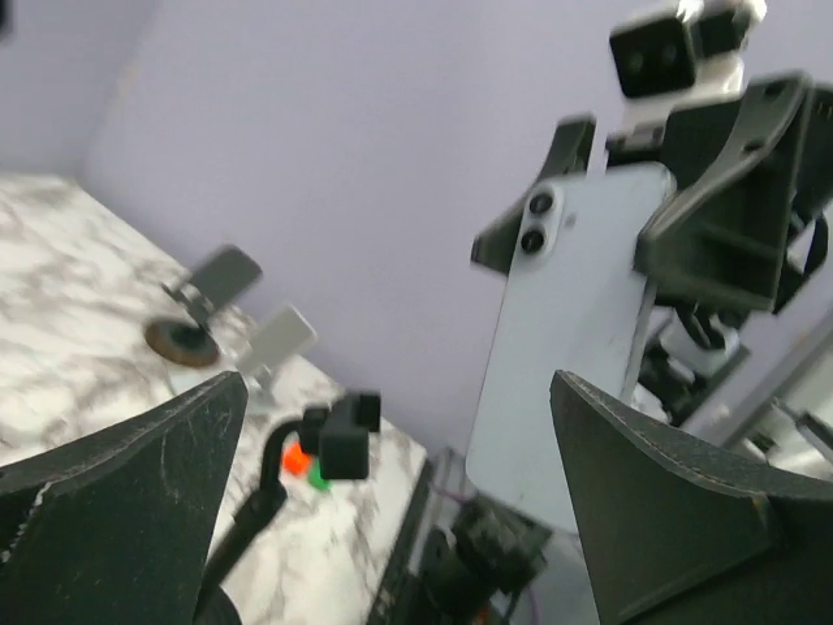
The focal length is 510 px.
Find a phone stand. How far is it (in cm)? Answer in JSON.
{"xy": [186, 344], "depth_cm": 61.0}
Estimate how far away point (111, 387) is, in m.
0.491
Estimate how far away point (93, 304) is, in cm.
57.8
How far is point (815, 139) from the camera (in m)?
0.266
